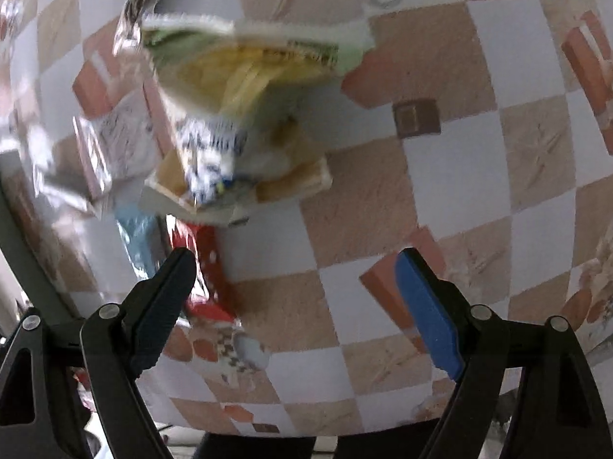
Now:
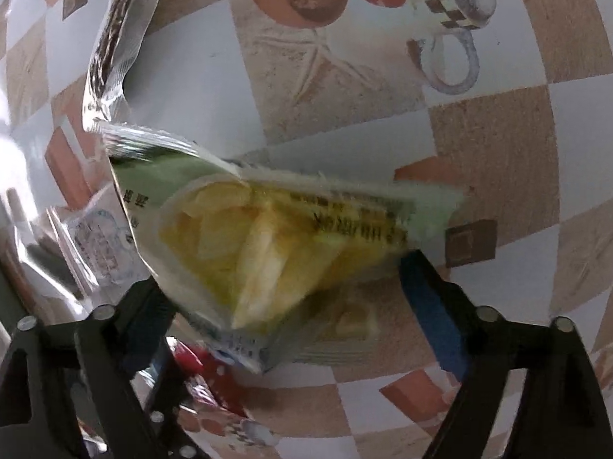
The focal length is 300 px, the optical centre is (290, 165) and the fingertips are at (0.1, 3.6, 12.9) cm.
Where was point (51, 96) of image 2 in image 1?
[83, 38]
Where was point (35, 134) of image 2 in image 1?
[64, 70]
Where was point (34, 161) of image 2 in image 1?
[61, 93]
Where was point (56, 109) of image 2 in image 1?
[87, 47]
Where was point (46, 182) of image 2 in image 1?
[71, 108]
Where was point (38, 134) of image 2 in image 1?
[67, 69]
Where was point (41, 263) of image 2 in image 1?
[57, 184]
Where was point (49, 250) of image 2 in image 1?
[65, 173]
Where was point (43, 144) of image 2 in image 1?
[72, 77]
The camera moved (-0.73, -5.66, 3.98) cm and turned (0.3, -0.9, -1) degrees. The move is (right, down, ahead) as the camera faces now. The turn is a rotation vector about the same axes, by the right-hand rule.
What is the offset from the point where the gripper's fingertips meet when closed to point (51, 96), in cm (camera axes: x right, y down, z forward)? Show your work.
Same point in image 1: (83, 38)
Lens distortion: too large to triangulate
Estimated depth ≈ 13.5 cm
Right of the camera ≈ -14.6 cm
Down from the camera ≈ -4.2 cm
From the fingertips = (right, down, depth) − fingertips = (-14.6, -4.2, 13.5) − (0.1, 3.6, 12.9) = (-14.7, -7.8, 0.6) cm
Between the fingers? no
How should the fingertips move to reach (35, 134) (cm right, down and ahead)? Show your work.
Same point in image 1: (64, 70)
Lens distortion: too large to triangulate
Estimated depth ≈ 14.2 cm
Right of the camera ≈ -16.8 cm
Down from the camera ≈ -2.1 cm
From the fingertips = (right, down, depth) − fingertips = (-16.8, -2.1, 14.2) − (0.1, 3.6, 12.9) = (-16.9, -5.7, 1.3) cm
Between the fingers? no
